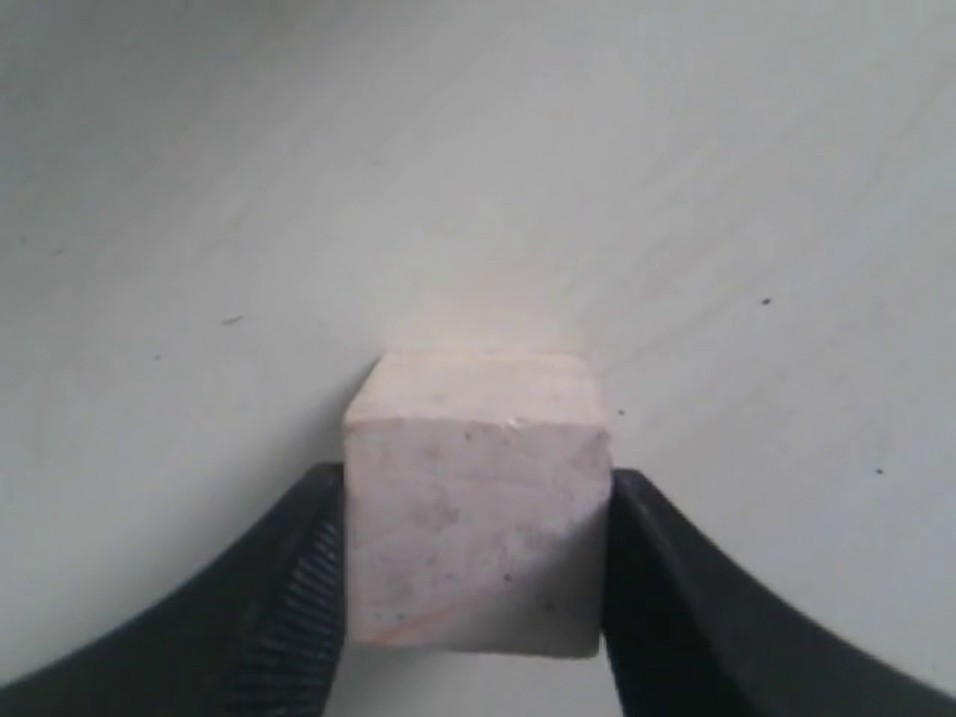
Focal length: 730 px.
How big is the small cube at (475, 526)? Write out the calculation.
Actual span ≈ 5.1 cm
Opposite edges: (473, 650), (480, 354)
Span in the image = √((480 - 473)² + (650 - 354)²) = 296 px
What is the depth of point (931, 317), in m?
0.14
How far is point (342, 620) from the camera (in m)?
0.11
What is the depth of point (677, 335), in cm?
14.1
